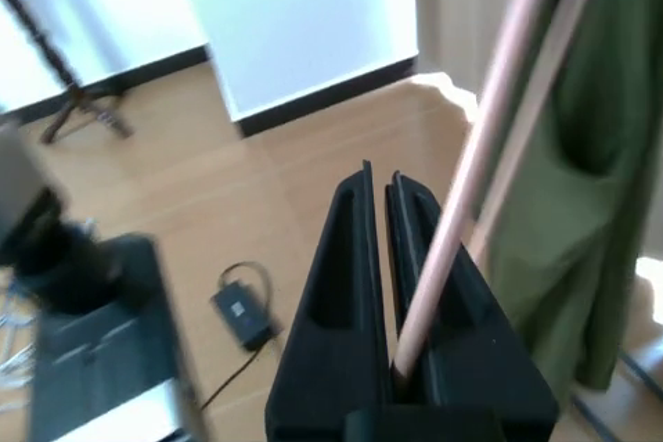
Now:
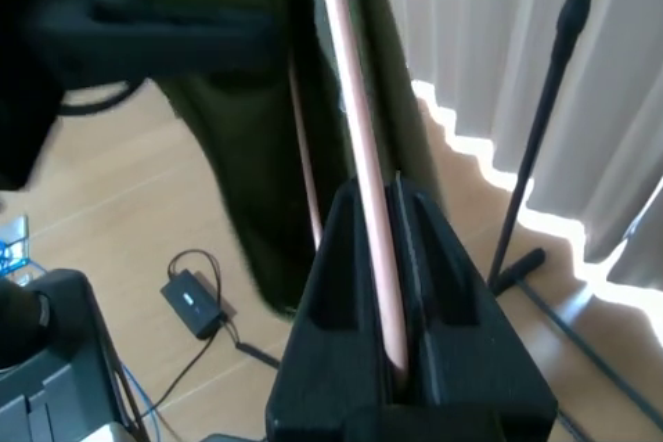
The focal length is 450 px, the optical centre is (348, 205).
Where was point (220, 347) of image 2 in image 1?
[265, 361]
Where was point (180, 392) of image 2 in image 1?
[219, 404]
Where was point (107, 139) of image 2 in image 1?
[175, 154]
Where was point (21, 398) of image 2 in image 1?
[82, 348]
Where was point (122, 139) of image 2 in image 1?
[189, 154]
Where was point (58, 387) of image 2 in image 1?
[121, 340]
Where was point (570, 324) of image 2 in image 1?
[648, 371]
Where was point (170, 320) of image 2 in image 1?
[216, 331]
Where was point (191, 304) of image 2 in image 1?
[239, 315]
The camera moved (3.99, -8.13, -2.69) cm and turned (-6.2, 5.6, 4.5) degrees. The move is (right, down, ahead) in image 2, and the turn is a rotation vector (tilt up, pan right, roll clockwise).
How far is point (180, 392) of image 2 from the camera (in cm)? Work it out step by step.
Match in image 1: (219, 404)
Lens distortion: small
Corrected for the turn = (219, 404) rotated by (6.2, -5.6, -4.5) degrees = (191, 364)
Parallax in y = 364 - 392 = -28 px
Pixels from centre = 364 - 205 = 159 px
Depth = (focal length × move down - pixels from centre × move ahead) / parallax = (450 × (-8.13) - 159 × (-2.69)) / (-28) = (-3658.5 - (-427.71)) / (-28) = -3230.79 / (-28) = 115.4 cm
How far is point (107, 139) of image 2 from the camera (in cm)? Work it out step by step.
Match in image 1: (175, 154)
Lens distortion: small
Corrected for the turn = (175, 154) rotated by (6.2, -5.6, -4.5) degrees = (113, 117)
Parallax in y = 117 - 139 = -22 px
Pixels from centre = 117 - 205 = -88 px
Depth = (focal length × move down - pixels from centre × move ahead) / parallax = (450 × (-8.13) - (-88) × (-2.69)) / (-22) = (-3658.5 - 236.72) / (-22) = -3895.22 / (-22) = 177.1 cm
